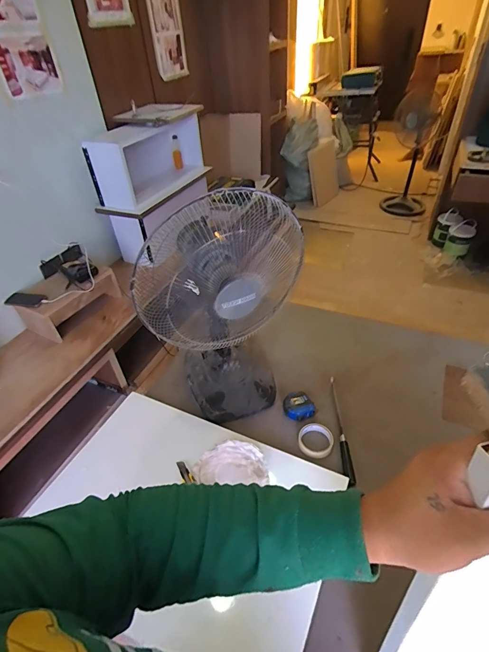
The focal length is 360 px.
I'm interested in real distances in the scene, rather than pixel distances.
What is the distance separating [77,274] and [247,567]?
1.616m

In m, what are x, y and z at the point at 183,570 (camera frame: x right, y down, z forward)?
(-0.053, 0.209, 0.304)

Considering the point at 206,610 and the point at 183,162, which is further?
the point at 183,162

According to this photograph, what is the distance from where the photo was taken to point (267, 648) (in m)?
0.607

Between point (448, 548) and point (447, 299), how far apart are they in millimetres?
2171

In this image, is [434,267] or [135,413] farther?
[434,267]

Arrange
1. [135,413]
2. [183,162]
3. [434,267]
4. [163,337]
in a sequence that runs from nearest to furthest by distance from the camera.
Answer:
[163,337], [135,413], [183,162], [434,267]

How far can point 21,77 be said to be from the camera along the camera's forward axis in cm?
157.2

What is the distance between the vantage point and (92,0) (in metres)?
1.505

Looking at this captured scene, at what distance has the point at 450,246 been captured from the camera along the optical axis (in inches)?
97.21

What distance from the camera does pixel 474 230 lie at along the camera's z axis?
2383 mm

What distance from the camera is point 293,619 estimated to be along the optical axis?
63.2cm

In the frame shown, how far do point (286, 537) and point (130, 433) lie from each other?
2.564ft

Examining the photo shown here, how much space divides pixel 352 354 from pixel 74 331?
121.4 centimetres

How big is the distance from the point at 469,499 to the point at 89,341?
1.644 m

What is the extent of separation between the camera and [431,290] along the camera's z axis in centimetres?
220.7

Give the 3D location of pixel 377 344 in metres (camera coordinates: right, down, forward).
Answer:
(0.435, 0.060, 1.164)

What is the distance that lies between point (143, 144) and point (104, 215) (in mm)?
425

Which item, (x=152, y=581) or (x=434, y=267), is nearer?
(x=152, y=581)

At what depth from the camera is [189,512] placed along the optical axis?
0.331m

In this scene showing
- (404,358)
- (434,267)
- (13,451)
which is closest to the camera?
(404,358)

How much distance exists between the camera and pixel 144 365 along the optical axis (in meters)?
1.882

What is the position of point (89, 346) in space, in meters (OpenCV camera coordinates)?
(-0.709, 0.094, 1.619)
